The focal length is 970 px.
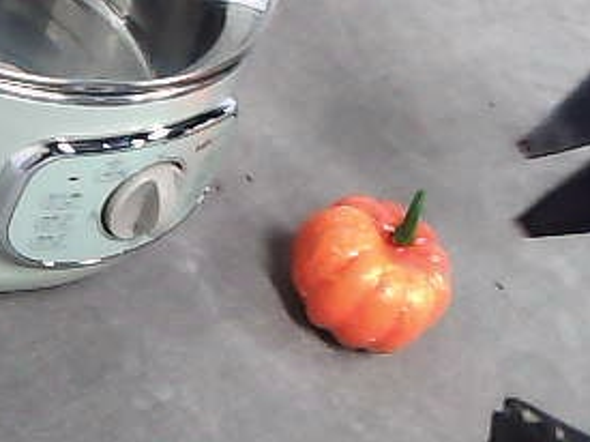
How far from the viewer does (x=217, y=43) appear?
0.424 m

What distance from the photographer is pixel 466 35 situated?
2.621 ft

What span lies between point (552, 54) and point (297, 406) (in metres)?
0.473

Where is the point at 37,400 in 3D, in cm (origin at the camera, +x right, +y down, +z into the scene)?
(-11.1, 7.8, 41.2)

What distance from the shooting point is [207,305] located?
0.493 m

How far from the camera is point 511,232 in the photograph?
64.7 centimetres

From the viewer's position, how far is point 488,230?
2.094 ft

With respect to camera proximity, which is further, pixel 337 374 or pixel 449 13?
pixel 449 13

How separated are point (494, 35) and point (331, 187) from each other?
288 millimetres

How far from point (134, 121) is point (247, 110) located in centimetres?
25.6

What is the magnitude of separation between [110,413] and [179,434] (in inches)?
1.29

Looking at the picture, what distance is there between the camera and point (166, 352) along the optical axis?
46.1 centimetres

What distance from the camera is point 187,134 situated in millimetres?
388

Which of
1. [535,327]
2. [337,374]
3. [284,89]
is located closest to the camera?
[337,374]

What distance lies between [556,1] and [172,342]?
23.08 inches

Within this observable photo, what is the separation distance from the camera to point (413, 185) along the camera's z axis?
0.637 meters

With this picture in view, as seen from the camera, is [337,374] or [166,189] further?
[337,374]

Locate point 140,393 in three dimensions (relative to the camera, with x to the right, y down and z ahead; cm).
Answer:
(-7.0, 7.9, 43.8)

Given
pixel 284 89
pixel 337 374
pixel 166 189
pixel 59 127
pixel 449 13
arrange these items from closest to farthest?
pixel 59 127, pixel 166 189, pixel 337 374, pixel 284 89, pixel 449 13

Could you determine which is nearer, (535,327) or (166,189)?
(166,189)

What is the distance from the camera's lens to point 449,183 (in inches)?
25.80

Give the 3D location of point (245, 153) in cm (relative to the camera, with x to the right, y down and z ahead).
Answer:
(-3.0, -4.1, 58.8)

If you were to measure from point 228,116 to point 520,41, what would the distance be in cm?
46.8
